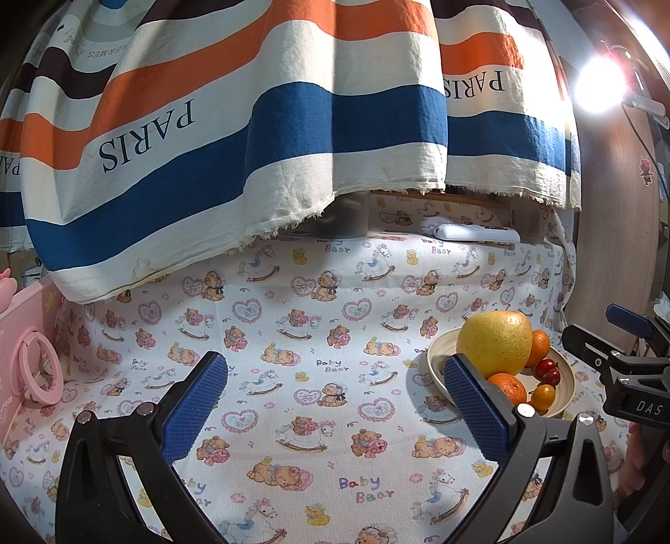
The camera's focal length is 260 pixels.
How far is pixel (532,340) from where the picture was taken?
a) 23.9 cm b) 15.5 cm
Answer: a
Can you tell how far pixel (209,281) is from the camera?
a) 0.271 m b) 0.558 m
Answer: a
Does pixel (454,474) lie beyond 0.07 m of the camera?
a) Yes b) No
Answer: a
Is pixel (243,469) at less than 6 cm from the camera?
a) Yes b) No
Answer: b
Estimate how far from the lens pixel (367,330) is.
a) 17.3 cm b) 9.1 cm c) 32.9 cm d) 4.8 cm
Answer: c
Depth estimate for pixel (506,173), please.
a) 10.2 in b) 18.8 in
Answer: a
